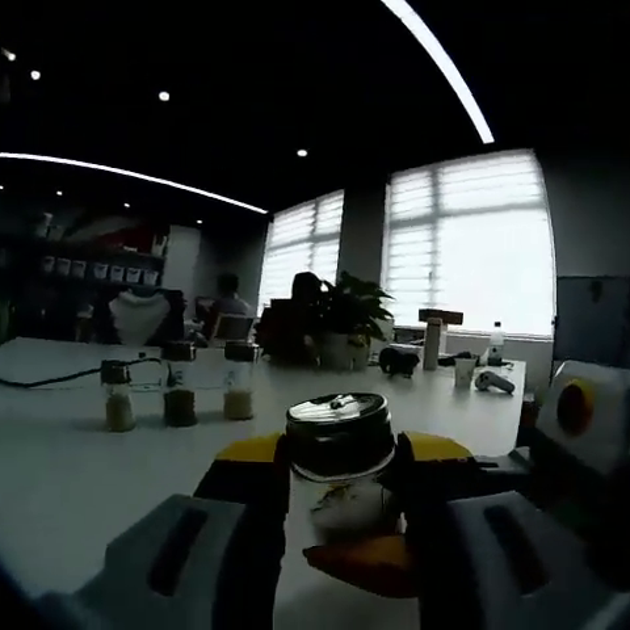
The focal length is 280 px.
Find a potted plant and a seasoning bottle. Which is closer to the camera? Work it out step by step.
Potted plant: pixel (353, 309), depth: about 100.8 cm
Seasoning bottle: pixel (177, 355), depth: about 32.0 cm
Compare the depths: 32.0 < 100.8
Answer: seasoning bottle
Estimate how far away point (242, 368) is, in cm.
39.2
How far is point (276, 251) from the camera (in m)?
4.235
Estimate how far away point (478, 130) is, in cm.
169.0
